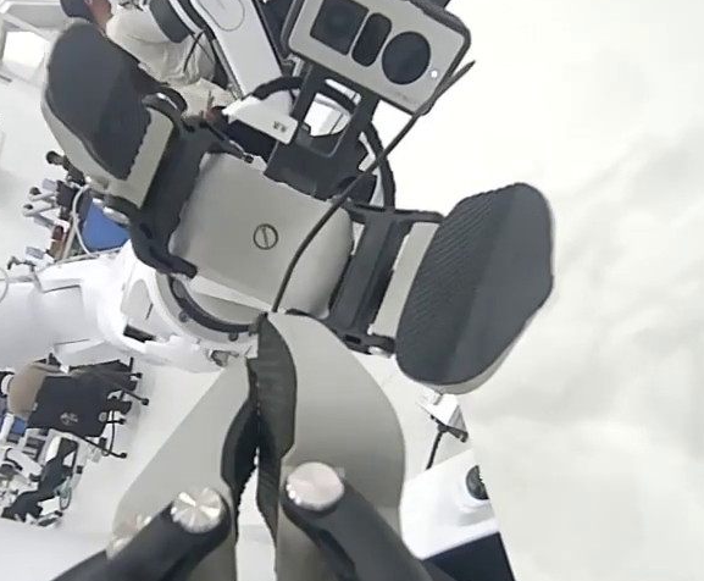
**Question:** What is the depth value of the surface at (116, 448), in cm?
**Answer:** Around 324.5 centimetres.

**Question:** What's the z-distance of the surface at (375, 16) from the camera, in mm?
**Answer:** 216 millimetres from the camera.

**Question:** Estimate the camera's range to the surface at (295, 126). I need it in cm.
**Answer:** 23.2 centimetres.

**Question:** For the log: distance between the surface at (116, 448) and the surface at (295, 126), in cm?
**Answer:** The distance is about 353.9 centimetres.

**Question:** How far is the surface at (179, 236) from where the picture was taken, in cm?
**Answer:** Maybe 18.6 centimetres.

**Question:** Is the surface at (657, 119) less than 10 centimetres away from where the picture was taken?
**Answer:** No.

